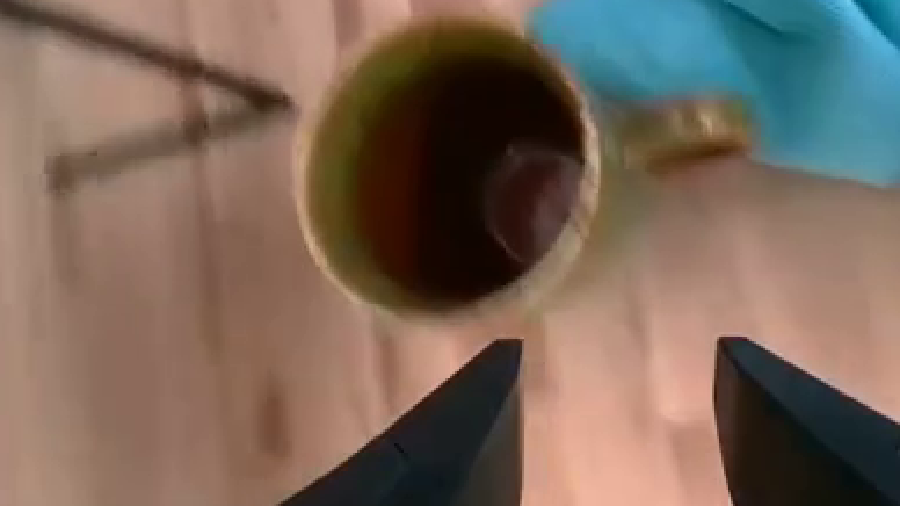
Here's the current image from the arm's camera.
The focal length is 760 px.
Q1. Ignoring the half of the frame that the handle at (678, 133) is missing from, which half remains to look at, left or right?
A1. right

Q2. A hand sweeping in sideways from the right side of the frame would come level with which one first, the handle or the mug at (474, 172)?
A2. the handle

